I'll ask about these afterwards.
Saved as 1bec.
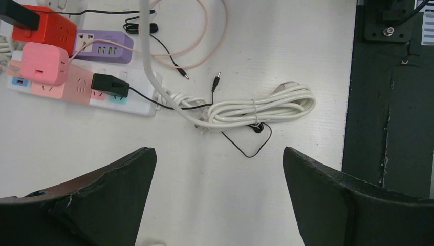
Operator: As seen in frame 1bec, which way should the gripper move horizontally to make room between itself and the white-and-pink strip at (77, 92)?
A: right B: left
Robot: A: right
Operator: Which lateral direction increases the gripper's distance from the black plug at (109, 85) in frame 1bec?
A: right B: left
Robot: A: right
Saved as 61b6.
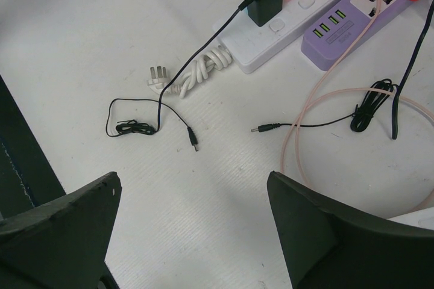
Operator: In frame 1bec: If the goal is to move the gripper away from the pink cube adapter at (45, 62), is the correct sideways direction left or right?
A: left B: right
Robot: B: right
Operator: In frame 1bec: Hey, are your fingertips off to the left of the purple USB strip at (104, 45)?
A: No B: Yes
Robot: A: No
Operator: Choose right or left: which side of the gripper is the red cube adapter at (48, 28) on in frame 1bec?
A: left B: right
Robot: A: left
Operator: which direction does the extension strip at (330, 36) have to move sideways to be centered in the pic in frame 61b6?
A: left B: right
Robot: A: left
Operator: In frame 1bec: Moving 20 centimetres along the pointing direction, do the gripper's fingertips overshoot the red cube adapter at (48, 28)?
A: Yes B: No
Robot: B: No
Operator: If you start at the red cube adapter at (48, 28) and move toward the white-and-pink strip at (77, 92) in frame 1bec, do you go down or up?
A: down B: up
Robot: A: down
